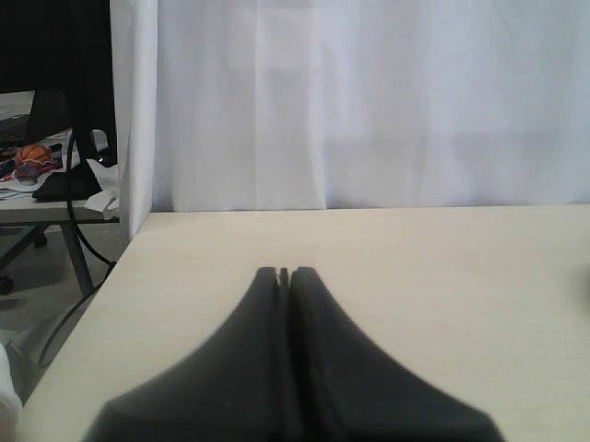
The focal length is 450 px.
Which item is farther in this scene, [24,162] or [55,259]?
[55,259]

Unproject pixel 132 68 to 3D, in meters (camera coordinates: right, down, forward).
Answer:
(-0.215, -0.176, 0.609)

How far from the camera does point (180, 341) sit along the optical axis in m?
0.440

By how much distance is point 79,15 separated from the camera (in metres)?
0.663

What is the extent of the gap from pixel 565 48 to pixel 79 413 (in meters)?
0.689

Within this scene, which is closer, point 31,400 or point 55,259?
point 31,400

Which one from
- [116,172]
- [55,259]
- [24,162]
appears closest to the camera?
[116,172]

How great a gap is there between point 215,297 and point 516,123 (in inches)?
18.84

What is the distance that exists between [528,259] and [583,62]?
283 millimetres

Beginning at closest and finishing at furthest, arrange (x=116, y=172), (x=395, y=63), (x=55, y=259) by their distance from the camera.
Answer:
(x=395, y=63), (x=116, y=172), (x=55, y=259)

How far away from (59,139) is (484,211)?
964 millimetres

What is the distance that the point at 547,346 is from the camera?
0.403 meters

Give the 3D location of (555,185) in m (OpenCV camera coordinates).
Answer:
(0.388, -0.022, 0.679)

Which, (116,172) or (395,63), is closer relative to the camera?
(395,63)

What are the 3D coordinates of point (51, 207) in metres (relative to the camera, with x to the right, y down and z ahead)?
(-0.448, 0.013, 0.848)

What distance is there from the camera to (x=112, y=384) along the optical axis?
15.55 inches

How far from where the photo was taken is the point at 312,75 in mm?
620

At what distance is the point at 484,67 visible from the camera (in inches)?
24.32

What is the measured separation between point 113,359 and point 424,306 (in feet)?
1.006

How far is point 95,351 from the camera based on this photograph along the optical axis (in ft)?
1.431

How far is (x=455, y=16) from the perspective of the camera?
594 millimetres

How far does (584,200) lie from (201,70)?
1.949 ft

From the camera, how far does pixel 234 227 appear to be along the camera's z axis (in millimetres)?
657
